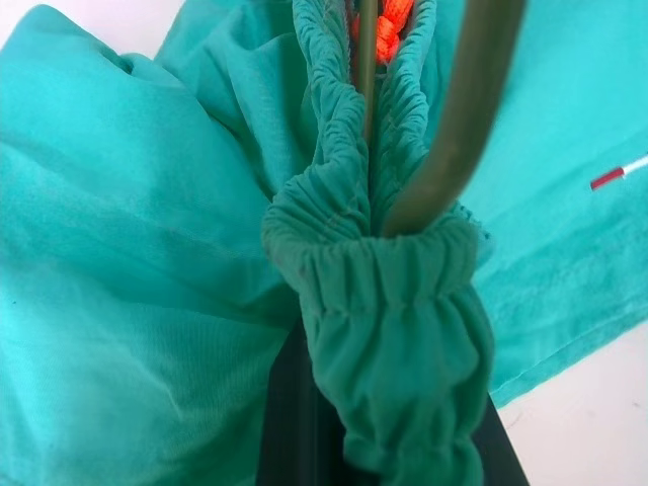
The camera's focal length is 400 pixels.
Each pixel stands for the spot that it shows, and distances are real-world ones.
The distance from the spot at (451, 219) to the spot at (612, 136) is 0.117 m.
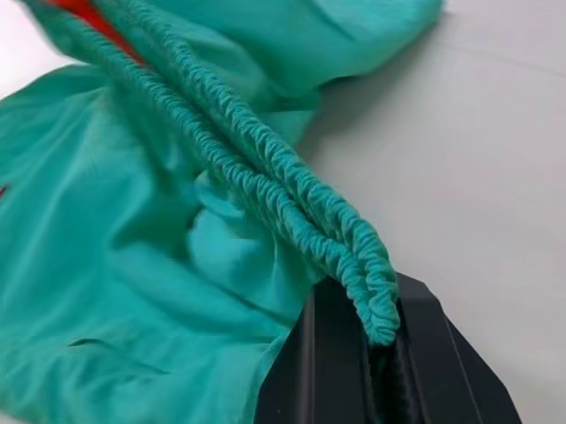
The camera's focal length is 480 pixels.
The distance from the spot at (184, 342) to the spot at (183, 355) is 0.005 m.
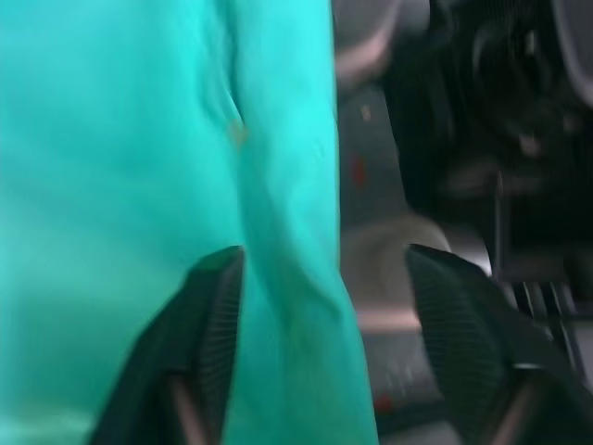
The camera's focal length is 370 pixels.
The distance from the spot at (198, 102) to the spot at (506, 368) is 0.107 m.
